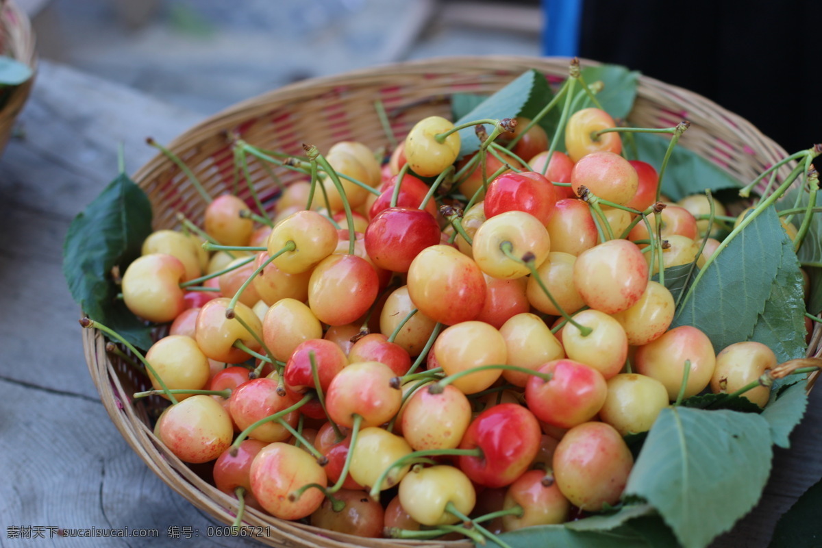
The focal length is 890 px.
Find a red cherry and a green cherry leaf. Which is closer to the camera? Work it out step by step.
Red cherry: at (501, 444), depth ≈ 20.6 cm
Green cherry leaf: at (108, 251), depth ≈ 28.8 cm
Depths: 20.6 < 28.8
Answer: red cherry
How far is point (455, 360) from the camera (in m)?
0.215
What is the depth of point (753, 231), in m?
0.245
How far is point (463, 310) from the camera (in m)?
0.224
